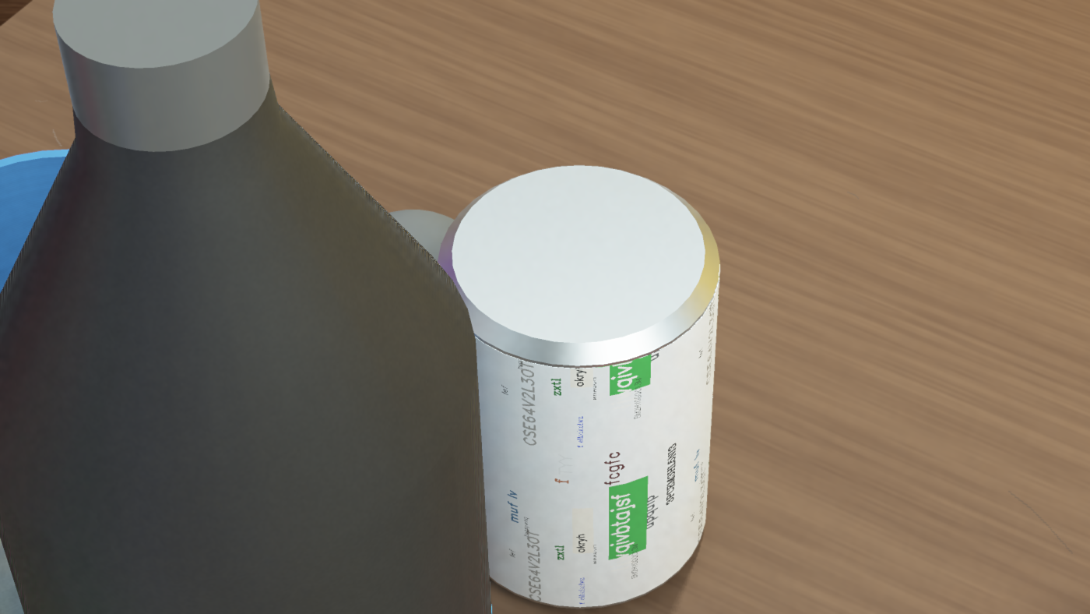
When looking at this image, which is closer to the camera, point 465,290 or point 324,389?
point 324,389

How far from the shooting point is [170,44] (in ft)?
1.030

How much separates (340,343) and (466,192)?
0.405m

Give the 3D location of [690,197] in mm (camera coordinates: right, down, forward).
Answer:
(49, -37, 744)

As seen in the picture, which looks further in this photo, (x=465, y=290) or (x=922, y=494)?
(x=922, y=494)

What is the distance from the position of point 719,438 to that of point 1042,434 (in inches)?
3.89

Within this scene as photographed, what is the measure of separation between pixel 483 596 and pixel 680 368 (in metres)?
0.164

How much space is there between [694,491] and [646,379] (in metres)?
0.066

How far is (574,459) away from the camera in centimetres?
57.3

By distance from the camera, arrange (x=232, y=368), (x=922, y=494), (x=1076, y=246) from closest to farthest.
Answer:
(x=232, y=368) < (x=922, y=494) < (x=1076, y=246)

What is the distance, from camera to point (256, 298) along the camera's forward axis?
335 mm

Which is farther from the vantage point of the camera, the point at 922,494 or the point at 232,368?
the point at 922,494

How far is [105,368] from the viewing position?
33.8 centimetres

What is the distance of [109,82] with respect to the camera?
0.313 metres

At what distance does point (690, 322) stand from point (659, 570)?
9.5 centimetres

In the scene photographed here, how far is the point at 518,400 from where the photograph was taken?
562 millimetres

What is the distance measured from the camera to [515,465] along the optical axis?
0.581 metres

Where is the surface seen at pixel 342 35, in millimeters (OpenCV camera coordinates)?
(-75, -100, 808)

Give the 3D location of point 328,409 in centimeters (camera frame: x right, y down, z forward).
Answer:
(-3.4, 1.6, 34.5)

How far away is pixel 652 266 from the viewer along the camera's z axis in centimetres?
56.5

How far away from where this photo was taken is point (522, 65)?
31.26 inches

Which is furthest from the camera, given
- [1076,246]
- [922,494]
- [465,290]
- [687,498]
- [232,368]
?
[1076,246]
